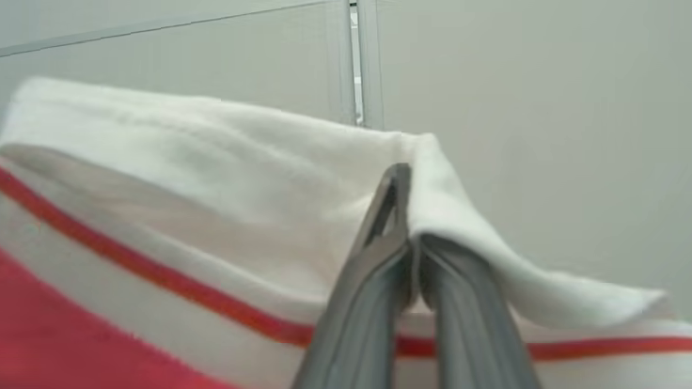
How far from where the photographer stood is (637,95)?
56.0 centimetres

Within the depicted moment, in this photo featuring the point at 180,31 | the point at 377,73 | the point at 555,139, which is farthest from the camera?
the point at 180,31

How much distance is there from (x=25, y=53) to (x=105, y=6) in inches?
6.25

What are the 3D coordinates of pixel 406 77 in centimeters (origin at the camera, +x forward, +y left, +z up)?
(63.9, -8.6, 16.6)

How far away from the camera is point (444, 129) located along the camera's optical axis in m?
0.618

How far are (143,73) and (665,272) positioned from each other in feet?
2.600

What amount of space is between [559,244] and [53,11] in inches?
34.23

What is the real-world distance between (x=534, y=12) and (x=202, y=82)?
1.631ft

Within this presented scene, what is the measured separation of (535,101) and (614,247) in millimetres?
214

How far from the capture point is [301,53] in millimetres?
678

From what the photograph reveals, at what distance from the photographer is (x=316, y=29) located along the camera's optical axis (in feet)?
2.208

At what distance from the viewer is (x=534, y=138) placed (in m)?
0.595

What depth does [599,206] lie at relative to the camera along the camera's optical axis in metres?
0.573

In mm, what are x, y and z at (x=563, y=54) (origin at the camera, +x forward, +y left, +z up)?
(584, -295, 188)

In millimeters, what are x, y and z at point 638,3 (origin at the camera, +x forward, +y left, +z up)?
(558, -395, 257)

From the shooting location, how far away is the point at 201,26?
71.7 centimetres

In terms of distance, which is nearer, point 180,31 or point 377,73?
point 377,73

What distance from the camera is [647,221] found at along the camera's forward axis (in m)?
0.558

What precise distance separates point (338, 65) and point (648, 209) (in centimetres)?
46.1

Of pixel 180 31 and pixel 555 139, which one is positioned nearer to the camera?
pixel 555 139

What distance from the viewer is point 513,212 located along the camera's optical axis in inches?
23.67

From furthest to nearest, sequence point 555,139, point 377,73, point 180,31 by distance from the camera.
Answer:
point 180,31 → point 377,73 → point 555,139
